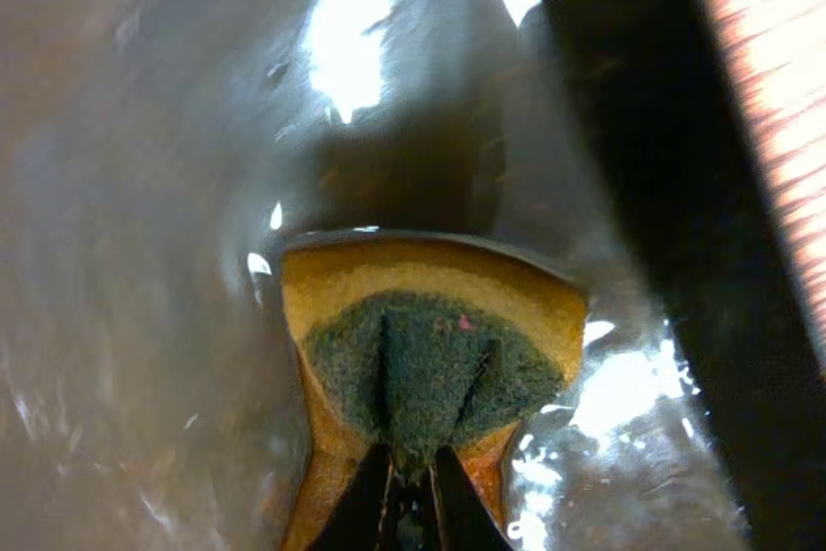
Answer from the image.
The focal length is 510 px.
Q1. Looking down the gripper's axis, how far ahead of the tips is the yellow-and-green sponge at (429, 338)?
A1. 8 mm more.

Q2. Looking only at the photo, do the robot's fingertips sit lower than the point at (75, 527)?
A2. No.

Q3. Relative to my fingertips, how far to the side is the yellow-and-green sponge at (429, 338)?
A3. Should be 4 mm to the right.

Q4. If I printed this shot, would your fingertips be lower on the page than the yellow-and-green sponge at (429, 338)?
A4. Yes.

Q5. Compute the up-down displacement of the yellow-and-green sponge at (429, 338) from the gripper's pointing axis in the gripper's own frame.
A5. It's 23 mm up.

